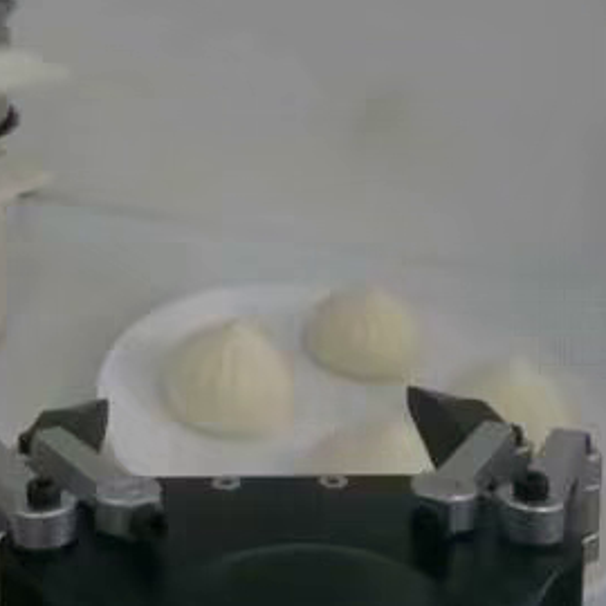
### What would you say the width of the baozi is? Reply in plain English.
Looks like 0.079 m.

### depth of the baozi
Reply in plain English.
0.442 m or so.

